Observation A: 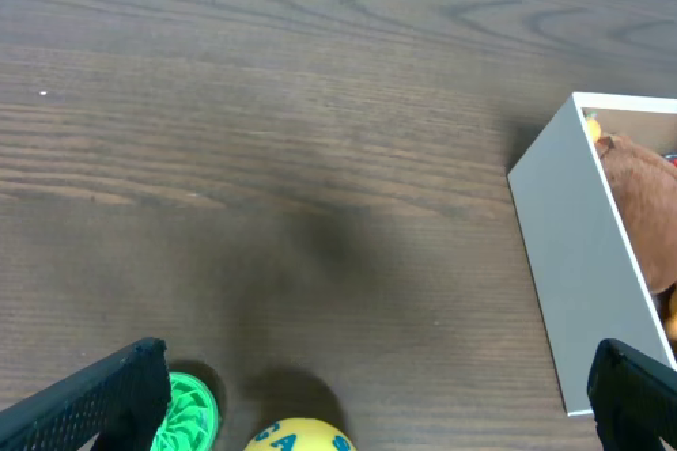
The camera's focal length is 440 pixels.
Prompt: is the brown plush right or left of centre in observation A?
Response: right

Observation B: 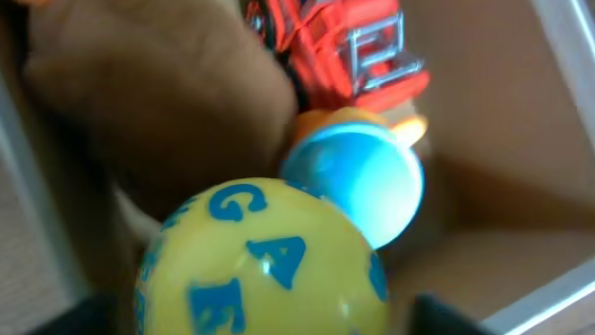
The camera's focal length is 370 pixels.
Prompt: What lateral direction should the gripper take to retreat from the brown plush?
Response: right

